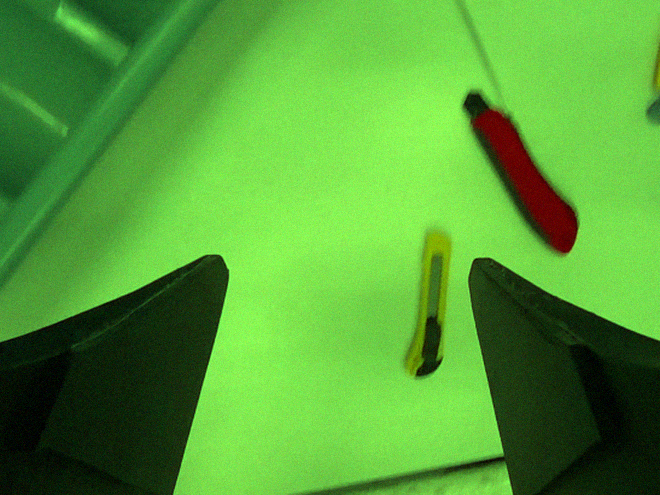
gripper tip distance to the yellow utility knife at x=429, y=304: 0.263 metres
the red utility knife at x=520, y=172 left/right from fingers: 0.132 metres right
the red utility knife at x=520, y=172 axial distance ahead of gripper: 0.189 metres
